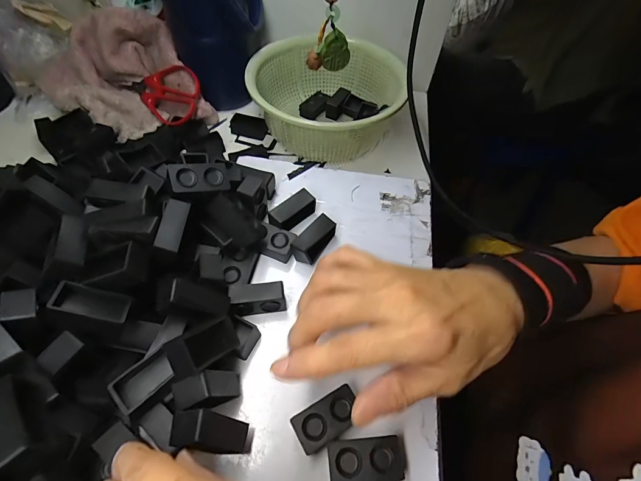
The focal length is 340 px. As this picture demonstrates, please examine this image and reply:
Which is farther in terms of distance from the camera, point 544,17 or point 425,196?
point 544,17

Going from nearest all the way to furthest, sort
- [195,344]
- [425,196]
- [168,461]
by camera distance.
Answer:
[168,461], [195,344], [425,196]

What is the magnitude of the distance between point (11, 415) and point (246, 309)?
0.134m

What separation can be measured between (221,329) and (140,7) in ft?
1.322

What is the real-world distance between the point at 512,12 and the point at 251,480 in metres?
0.780

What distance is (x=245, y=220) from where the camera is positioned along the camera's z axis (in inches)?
10.62

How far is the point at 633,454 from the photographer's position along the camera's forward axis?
198 mm

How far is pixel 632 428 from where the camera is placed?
0.678 ft

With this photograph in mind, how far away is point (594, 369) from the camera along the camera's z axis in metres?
0.251

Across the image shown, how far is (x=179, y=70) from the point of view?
0.407m

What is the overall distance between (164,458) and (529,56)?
3.015 ft

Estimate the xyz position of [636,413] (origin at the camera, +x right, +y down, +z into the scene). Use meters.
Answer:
(0.192, 0.105, 0.210)

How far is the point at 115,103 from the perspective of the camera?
1.326ft

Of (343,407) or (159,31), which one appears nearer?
(343,407)

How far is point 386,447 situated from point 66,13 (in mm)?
594

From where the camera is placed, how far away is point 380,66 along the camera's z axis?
42.4cm

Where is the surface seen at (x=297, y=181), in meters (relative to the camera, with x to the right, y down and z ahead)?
(-0.023, -0.059, 0.344)

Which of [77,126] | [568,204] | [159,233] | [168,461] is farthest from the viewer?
[568,204]

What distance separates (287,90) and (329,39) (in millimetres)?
170

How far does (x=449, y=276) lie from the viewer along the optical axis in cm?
21.1

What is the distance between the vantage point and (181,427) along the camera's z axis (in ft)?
0.619

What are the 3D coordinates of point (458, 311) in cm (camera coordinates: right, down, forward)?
(7.3, 3.7, 18.1)

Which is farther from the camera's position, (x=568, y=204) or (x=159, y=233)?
(x=568, y=204)
